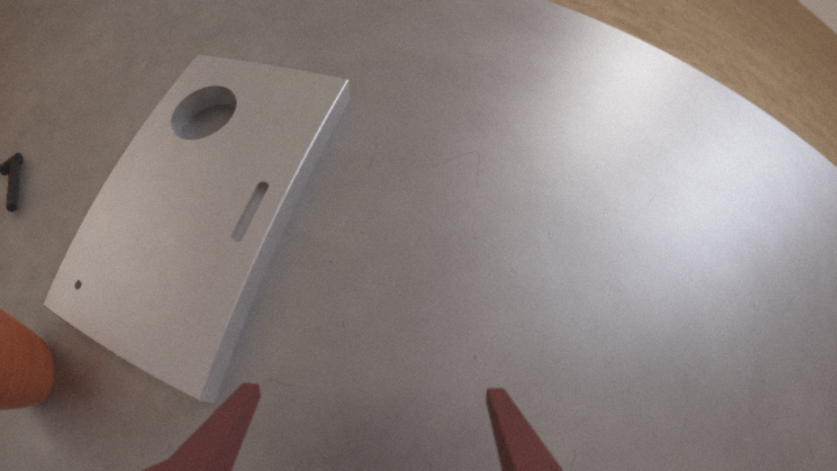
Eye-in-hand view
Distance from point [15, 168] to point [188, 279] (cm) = 19.1cm
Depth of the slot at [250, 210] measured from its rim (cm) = 0.4cm
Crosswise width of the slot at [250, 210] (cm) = 0.6cm
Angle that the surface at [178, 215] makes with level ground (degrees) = 0 degrees
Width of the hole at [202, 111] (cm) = 3.9cm
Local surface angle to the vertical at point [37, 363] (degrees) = 11 degrees
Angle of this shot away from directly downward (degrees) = 26 degrees
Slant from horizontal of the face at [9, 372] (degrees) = 85 degrees
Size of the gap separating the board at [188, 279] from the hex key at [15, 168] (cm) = 8.8cm
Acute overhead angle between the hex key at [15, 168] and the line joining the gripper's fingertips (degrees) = 61 degrees
